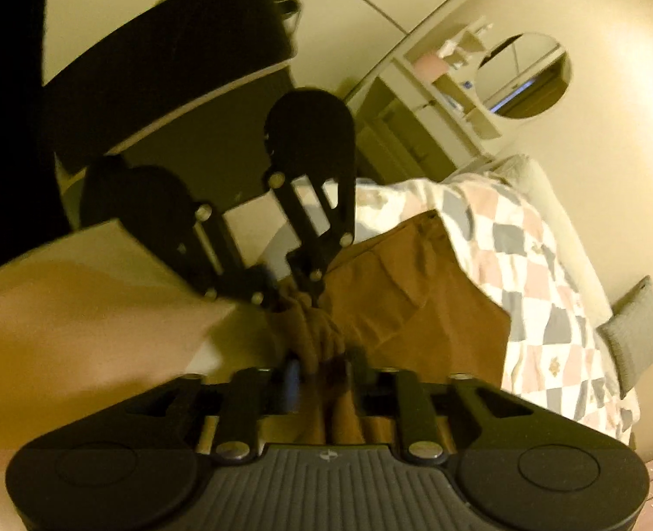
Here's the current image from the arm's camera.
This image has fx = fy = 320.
The range from the camera to the spot at pixel (452, 65) is 1301 mm.
As far as I can tell, the spot at pixel (477, 25) is 1161 mm from the camera.
A straight line from the spot at pixel (594, 297) to the spot at pixel (598, 376) would be 364 mm long.
Relative to the camera, the spot at pixel (598, 376) sits at a depth of 839 mm.
The spot at pixel (594, 297) is at a depth of 1034 mm.
